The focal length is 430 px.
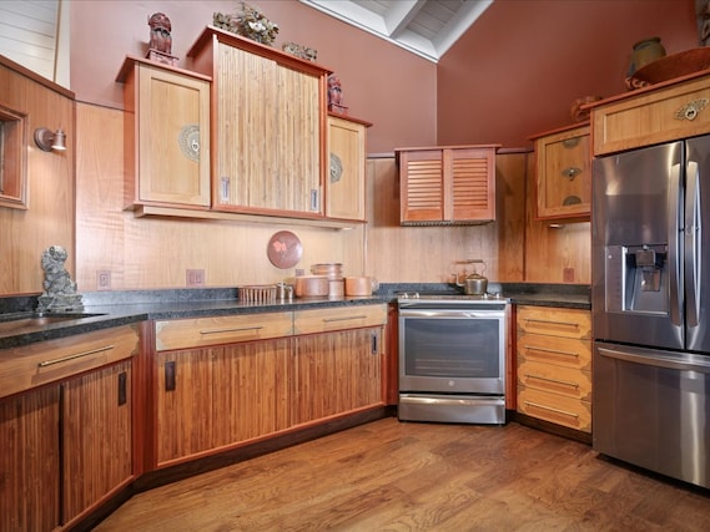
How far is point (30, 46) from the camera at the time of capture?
8.18 feet

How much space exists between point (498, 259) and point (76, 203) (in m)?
3.12

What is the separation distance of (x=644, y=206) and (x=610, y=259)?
33 centimetres

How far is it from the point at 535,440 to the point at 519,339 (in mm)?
664

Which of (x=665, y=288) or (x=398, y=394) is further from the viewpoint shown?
(x=398, y=394)

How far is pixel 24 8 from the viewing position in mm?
2494

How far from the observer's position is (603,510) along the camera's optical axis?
6.69 ft

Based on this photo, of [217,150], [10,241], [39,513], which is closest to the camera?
[39,513]

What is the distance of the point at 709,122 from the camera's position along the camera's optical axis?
85.3 inches

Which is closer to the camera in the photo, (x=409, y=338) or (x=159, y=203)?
(x=159, y=203)

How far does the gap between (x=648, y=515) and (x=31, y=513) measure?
2.58m

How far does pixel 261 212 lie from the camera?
112 inches

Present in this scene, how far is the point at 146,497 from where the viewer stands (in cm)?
213

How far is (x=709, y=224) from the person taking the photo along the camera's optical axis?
2.13 meters

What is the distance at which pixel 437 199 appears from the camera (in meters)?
3.41

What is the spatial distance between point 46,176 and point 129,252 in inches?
23.6

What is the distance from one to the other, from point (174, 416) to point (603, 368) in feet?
7.93

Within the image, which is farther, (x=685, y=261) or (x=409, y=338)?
(x=409, y=338)

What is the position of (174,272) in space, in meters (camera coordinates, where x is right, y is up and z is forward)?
(-1.20, -0.04, 2.85)

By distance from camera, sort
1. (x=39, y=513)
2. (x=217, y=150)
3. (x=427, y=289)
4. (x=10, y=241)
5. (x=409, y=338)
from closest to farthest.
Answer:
(x=39, y=513) < (x=10, y=241) < (x=217, y=150) < (x=409, y=338) < (x=427, y=289)

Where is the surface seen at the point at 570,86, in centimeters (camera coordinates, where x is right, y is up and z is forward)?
(180, 150, 363)

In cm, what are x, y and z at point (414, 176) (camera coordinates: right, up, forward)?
(47, 71, 344)

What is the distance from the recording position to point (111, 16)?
8.79 feet
